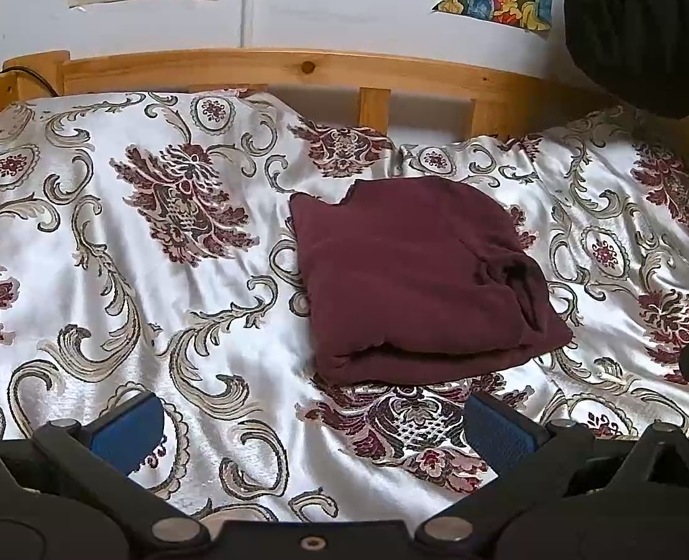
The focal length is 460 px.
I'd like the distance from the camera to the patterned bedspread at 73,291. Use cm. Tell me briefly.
32.0cm, roughly.

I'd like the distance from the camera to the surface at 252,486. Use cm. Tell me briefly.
25.1cm, roughly.

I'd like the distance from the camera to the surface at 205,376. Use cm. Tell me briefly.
32.4cm, roughly.

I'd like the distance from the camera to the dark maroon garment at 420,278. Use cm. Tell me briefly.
45.7cm, roughly.

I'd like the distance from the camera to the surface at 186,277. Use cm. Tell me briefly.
40.0cm, roughly.

